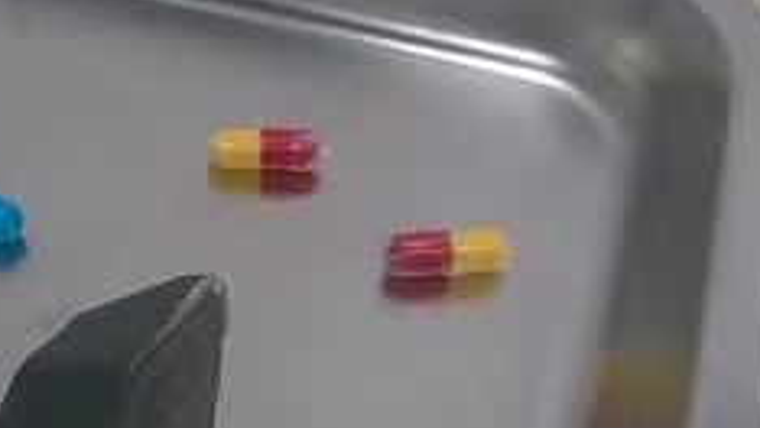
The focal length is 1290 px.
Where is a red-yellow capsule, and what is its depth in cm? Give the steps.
Location: (449, 251)
Endpoints: (384, 255), (511, 250)
Size in the image = √((511 − 384)² + (255 − 250)²) = 127 px
Actual size ≈ 2.2 cm
Distance = focal length × actual size / size in the image = 1290 × 2.2 / 127 = 22.3 cm
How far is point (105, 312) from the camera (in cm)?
9.0
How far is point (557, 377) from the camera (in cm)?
20.7
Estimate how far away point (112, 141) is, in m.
0.242
